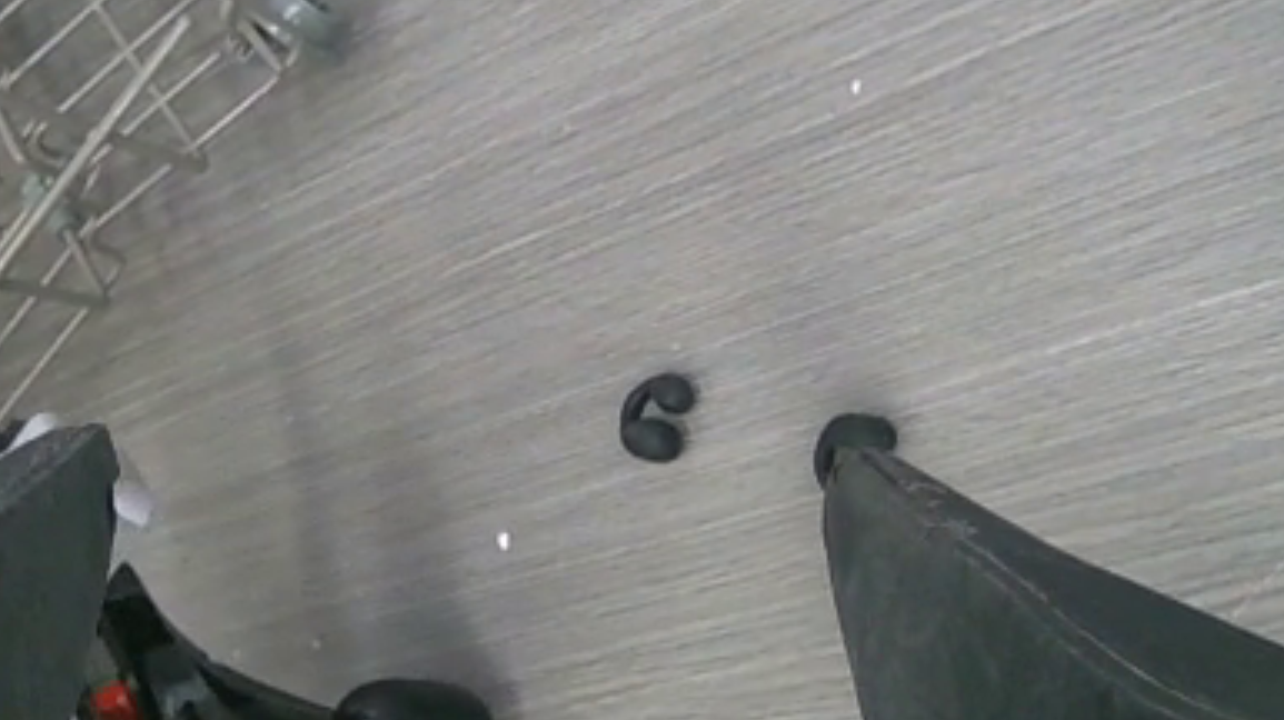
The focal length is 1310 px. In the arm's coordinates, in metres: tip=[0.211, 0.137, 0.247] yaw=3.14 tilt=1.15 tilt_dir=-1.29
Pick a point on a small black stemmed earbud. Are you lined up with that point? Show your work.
Small black stemmed earbud: at (652, 435)
Where the gripper would land if it went straight down: (949, 548)
Error right in the picture ≈ -0.077 m
Error up in the picture ≈ 0.034 m
Picture right, in the arm's axes = (cos(yaw), sin(yaw)) = (cos(3.14), sin(3.14)) = (-1.000, 0.002)
Picture up, in the arm's axes = (-sin(yaw), cos(yaw)) = (-0.002, -1.000)
Move = error right × picture right + error up × picture up = -0.077 × (-1.000, 0.002) + 0.034 × (-0.002, -1.000) = (0.077, -0.034) m
Goal = tip + move = (0.211, 0.137) + (0.077, -0.034) = (0.288, 0.103) m
Length of the move = √(0.077² + (-0.034)²) = 0.084 m
Lined up (within 0.02 m)? 0.084 ≥ 0.02, so no
